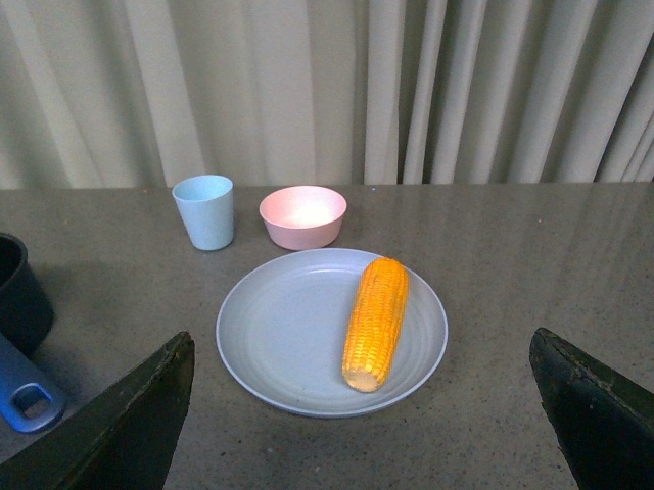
Measured against the claw, the plate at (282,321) lies left.
The left/right gap between the gripper fingers and the ribbed yellow-orange corn measures 4.2 cm to the right.
Depth-wise, along the approach, the plate lies in front of the fingers by 25.8 cm.
The approach-axis offset between the TCP and the ribbed yellow-orange corn is 23.2 cm.
